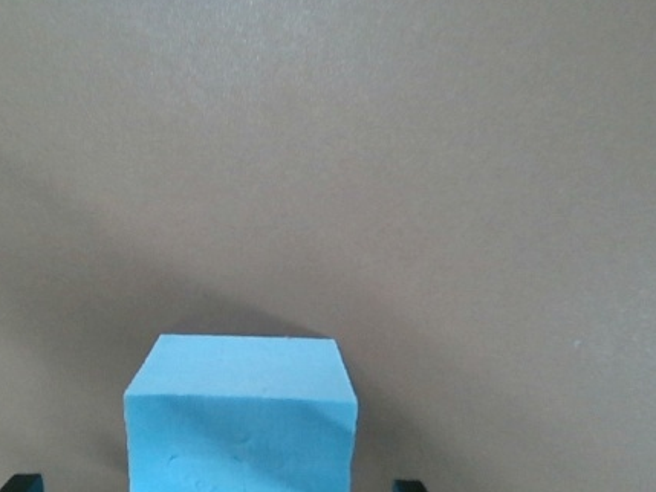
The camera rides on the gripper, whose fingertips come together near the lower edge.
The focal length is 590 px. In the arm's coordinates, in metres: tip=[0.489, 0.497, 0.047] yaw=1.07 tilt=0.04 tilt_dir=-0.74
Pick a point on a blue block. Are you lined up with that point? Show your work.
Blue block: at (239, 424)
Where the gripper would land: (223, 489)
Error right in the picture ≈ 0.005 m
Error up in the picture ≈ 0.021 m
Picture right, in the arm's axes = (cos(yaw), sin(yaw)) = (cos(1.07), sin(1.07)) = (0.480, 0.877)
Picture up, in the arm's axes = (-sin(yaw), cos(yaw)) = (-0.877, 0.480)
Move = error right * picture right + error up * picture up = 0.005 * (0.480, 0.877) + 0.021 * (-0.877, 0.480) = (-0.016, 0.014) m
Target = tip + move = (0.489, 0.497) + (-0.016, 0.014) = (0.473, 0.511) m
Length of the move = sqrt((-0.016)^2 + 0.014^2) = 0.021 m
Lined up (within 0.02 m)? 0.021 >= 0.02, so no
